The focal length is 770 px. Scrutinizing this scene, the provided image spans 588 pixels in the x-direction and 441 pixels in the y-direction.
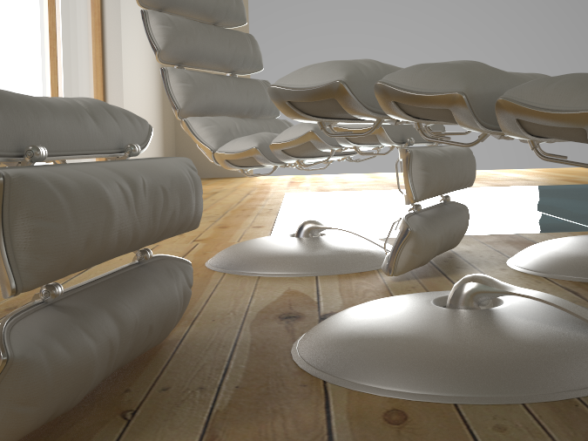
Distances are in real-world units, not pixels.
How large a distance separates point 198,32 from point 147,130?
2.80 ft

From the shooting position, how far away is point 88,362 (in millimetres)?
902

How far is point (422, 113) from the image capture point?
94 centimetres

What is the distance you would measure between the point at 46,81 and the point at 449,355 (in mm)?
3722

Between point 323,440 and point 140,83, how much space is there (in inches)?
213

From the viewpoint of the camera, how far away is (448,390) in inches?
37.7

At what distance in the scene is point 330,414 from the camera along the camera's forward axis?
93 centimetres

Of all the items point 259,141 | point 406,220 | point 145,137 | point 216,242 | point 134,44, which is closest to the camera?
point 145,137

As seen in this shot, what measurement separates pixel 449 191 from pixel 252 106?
65 centimetres

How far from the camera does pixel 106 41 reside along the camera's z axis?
17.6ft

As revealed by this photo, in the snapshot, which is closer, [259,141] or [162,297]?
[162,297]

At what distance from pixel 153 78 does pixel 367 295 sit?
17.2ft

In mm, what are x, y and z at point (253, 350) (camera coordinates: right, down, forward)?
(-61, 200, 1221)

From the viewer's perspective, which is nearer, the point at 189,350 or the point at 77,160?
the point at 189,350

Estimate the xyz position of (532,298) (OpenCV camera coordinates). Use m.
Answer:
(0.35, 0.11, 1.11)

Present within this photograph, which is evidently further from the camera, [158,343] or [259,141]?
[259,141]

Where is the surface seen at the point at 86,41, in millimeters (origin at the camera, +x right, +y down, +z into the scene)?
(-1343, -1164, 5040)

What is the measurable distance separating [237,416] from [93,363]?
0.58 ft

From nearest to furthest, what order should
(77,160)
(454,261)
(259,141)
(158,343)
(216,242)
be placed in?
(158,343) → (259,141) → (454,261) → (216,242) → (77,160)

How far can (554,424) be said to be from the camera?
0.86 meters

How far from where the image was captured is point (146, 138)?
4.21 feet

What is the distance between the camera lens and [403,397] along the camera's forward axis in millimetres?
966

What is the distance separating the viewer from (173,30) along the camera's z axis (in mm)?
1976
